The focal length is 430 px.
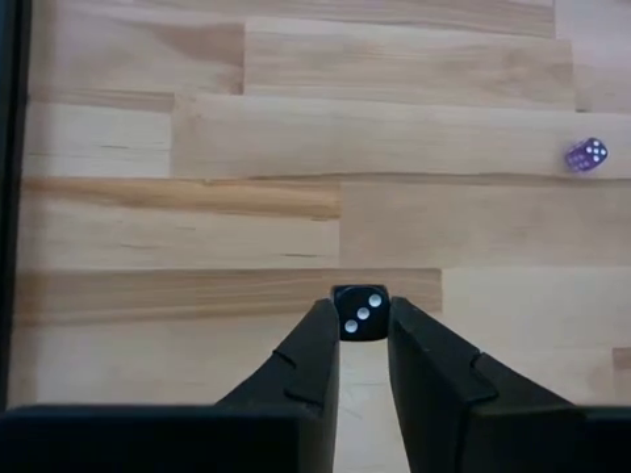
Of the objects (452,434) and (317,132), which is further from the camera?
(317,132)

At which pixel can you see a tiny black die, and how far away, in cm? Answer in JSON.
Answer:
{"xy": [362, 313], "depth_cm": 9.9}

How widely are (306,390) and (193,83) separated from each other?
19.2 cm

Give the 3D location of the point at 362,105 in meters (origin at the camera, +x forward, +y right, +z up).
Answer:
(0.223, 0.025, 0.069)

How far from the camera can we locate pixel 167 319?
0.201m

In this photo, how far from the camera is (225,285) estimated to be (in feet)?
0.674

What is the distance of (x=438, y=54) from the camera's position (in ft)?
0.759

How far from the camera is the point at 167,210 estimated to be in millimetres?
206

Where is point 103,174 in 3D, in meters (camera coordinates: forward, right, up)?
(0.205, -0.101, 0.030)

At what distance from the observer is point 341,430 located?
203 mm

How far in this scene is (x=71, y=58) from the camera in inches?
8.26

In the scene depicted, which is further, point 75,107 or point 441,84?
point 441,84

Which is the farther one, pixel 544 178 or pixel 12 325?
pixel 544 178

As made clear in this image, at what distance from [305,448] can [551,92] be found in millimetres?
256

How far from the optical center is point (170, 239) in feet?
0.673

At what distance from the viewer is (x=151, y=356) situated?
198 millimetres

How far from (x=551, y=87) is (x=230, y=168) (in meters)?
0.184

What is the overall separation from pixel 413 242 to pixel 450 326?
0.153ft
